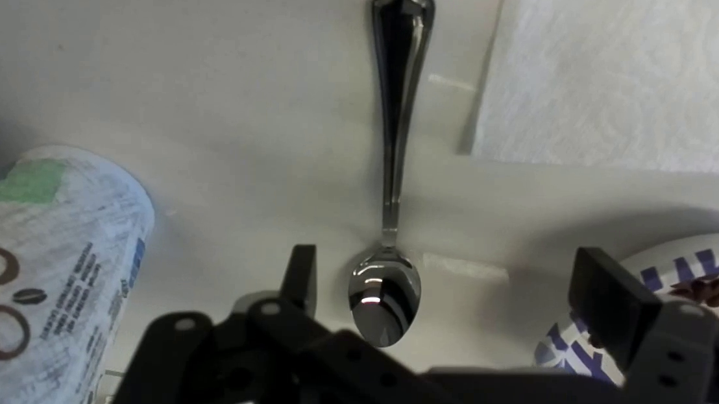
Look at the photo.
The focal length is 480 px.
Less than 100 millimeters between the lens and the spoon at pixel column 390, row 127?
No.
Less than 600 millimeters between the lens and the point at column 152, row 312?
Yes.
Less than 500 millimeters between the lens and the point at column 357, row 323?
Yes.
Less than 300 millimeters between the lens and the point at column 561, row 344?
Yes.
